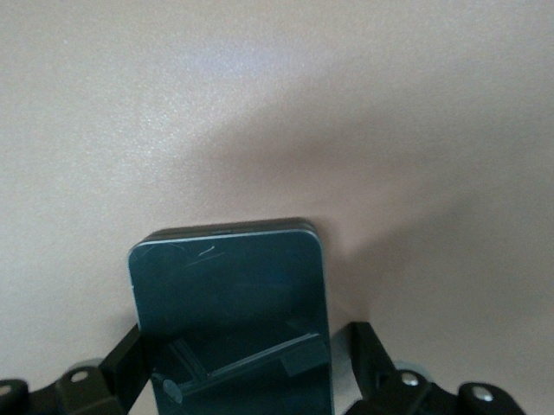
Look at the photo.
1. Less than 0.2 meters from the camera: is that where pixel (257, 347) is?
yep
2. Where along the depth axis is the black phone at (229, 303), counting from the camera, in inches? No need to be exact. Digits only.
5
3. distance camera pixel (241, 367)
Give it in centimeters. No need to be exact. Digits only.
13
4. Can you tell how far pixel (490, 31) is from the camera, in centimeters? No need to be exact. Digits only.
12
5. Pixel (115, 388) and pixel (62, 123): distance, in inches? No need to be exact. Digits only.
4
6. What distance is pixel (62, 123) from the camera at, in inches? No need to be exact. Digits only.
5
